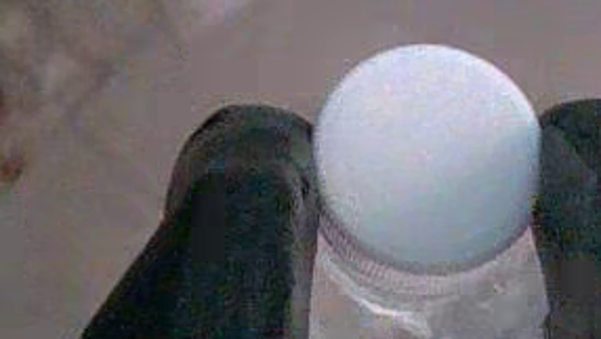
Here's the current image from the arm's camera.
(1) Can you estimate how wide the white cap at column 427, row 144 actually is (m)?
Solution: Roughly 0.024 meters.
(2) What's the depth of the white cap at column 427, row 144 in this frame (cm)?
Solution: Roughly 9.4 centimeters.
